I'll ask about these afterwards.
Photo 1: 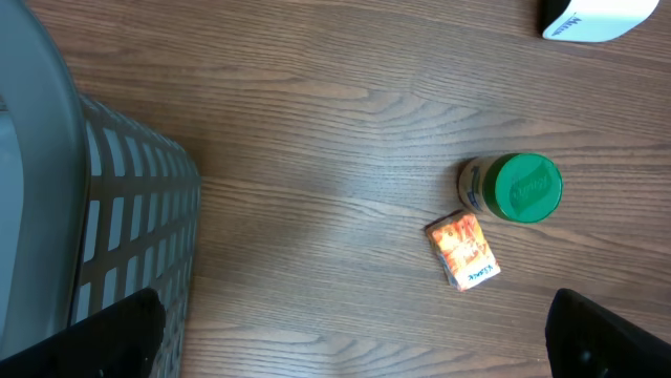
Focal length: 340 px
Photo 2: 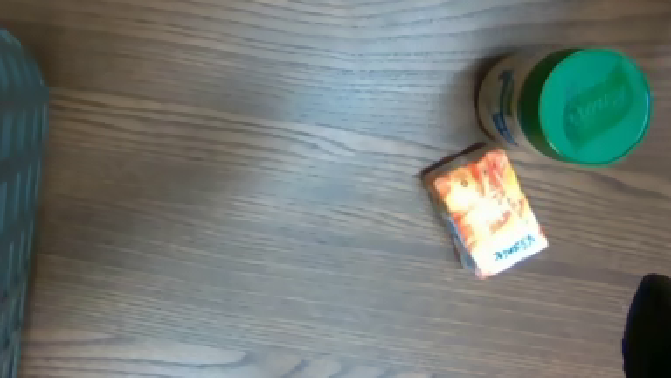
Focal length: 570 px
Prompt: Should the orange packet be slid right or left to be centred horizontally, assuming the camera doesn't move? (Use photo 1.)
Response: left

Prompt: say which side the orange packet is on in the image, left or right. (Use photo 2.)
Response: right

